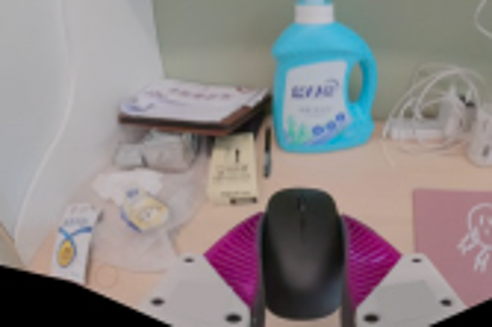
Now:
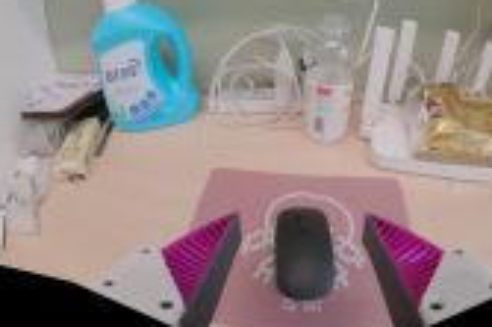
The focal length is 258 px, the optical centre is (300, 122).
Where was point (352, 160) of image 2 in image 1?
out of view
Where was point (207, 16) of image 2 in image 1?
[383, 47]
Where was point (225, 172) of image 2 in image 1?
[423, 191]
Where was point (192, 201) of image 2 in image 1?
[407, 218]
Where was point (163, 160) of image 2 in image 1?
[358, 182]
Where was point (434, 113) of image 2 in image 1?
out of view
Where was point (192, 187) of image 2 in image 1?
[401, 205]
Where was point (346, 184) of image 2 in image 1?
out of view
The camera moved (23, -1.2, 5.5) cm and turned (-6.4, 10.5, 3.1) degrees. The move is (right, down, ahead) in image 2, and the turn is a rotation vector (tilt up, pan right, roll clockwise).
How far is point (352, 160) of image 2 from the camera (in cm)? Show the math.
In image 1: out of view, so can't triangulate
Depth ≈ 36.8 cm
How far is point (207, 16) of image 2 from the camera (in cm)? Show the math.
In image 1: (383, 47)
Lens distortion: too large to triangulate
Depth ≈ 41.3 cm
